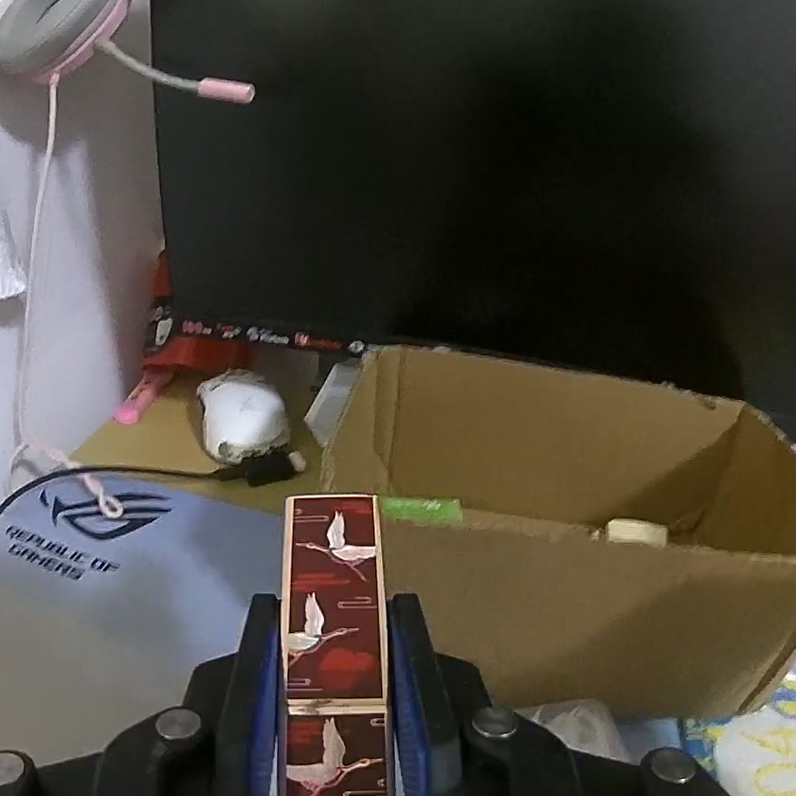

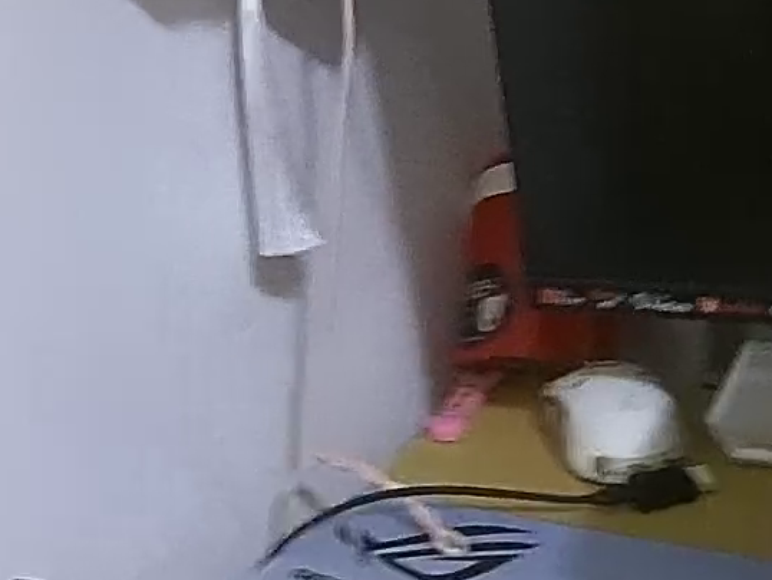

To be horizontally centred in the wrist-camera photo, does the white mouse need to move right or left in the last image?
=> left
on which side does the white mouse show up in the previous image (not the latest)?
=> left
